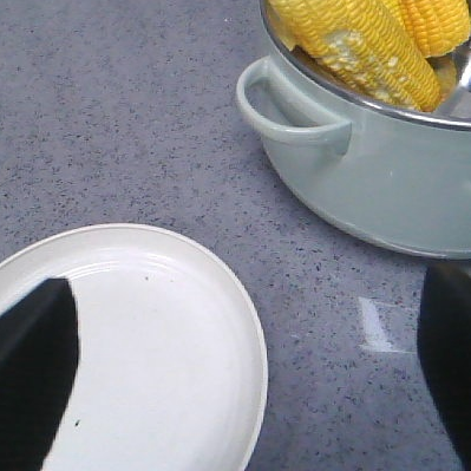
(1) how far in front of the tool tip is the corn seen at (340,23), along the approach
A) 8 inches
B) 5 inches
Solution: A
(2) how far in front of the tool tip is the white plate, along the approach
A) 6 inches
B) 3 inches
C) 10 inches
D) 4 inches
Solution: A
(3) If the gripper were to line up with the corn seen at (340,23), would it shift left or right?
A) right
B) left
Solution: A
(4) My camera shows the white plate; should I move up or down in this frame to point straight at it?
A) down
B) up
Solution: A
